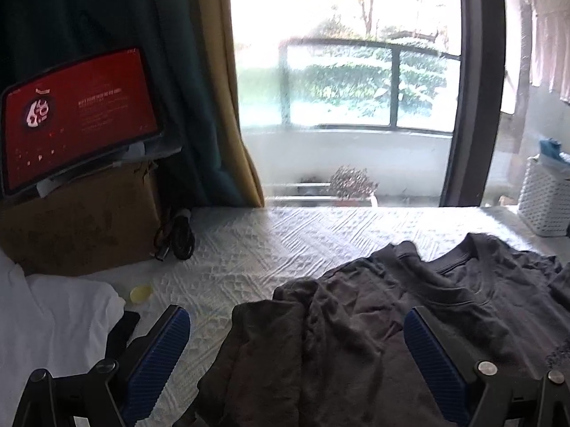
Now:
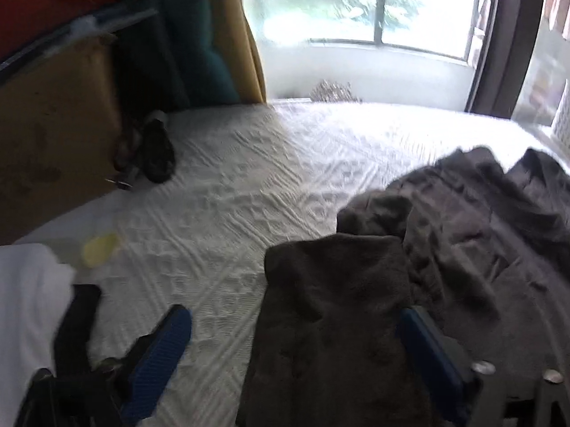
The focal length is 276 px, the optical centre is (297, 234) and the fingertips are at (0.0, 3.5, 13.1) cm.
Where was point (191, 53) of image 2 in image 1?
[208, 171]
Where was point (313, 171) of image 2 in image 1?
[279, 262]
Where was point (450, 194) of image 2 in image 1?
[371, 279]
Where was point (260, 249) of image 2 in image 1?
[233, 306]
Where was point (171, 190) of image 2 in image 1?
[189, 265]
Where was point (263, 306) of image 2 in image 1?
[227, 336]
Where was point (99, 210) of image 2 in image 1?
[142, 270]
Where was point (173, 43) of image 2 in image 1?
[196, 162]
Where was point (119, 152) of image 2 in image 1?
[158, 236]
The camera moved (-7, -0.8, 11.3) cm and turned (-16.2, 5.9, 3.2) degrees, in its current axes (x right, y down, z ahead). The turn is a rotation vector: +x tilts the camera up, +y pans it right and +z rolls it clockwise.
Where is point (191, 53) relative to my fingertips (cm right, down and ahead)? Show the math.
Same point in image 1: (208, 171)
Lens distortion: too large to triangulate
Estimated depth ≈ 21.2 cm
Right of the camera ≈ -10.4 cm
Down from the camera ≈ -17.7 cm
Offset = (right, down, depth) - fingertips = (-10.4, -17.7, 21.2) - (0.0, 3.5, 13.1) = (-10.4, -21.2, 8.1) cm
Between the fingers? no
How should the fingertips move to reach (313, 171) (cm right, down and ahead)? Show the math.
Same point in image 1: (279, 262)
Lens distortion: small
With the camera's turn undone = (279, 262) rotated by (16.2, -5.9, -3.2) degrees = (249, 185)
Shift in x = 249 - 313 = -64 px
Pixels from centre = 249 - 297 = -48 px
Depth = (focal length × move right - pixels from centre × move ahead) / shift = (276 × (-7) - (-48) × 11.3) / (-64) = (-1932 - (-542.4)) / (-64) = -1389.6 / (-64) = 21.7 cm
Right of the camera = (x - centre x) × depth / focal length = (313 - 297) × 21.7 / 276 = 1.3 cm
Down from the camera = (y - centre y) × depth / focal length = (171 - 234) × 21.7 / 276 = -5.0 cm
Offset = (right, down, depth) - fingertips = (1.3, -5.0, 21.7) - (0.0, 3.5, 13.1) = (1.3, -8.5, 8.6) cm
Between the fingers? no
